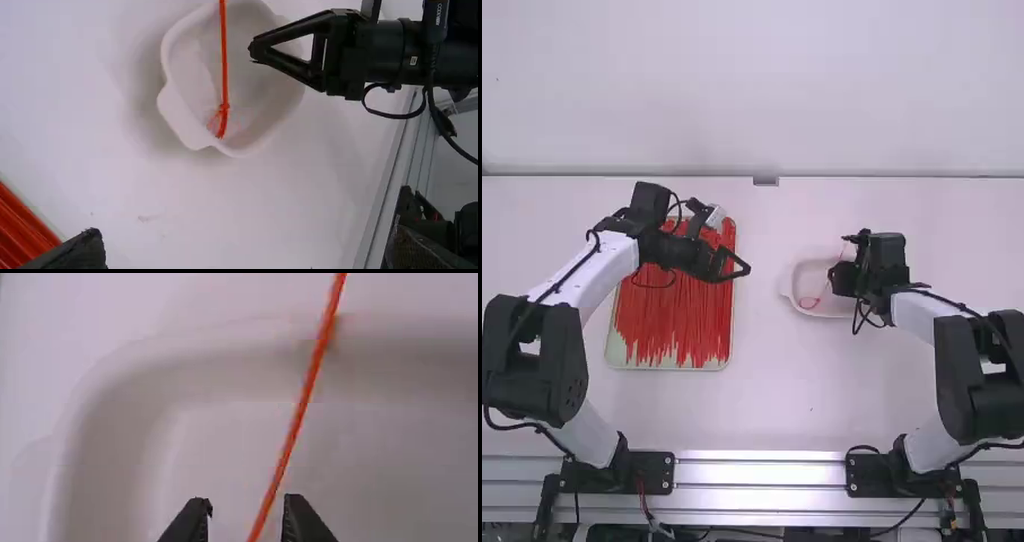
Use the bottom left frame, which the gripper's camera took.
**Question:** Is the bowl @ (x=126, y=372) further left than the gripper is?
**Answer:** yes

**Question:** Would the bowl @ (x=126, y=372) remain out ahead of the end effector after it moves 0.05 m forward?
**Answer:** yes

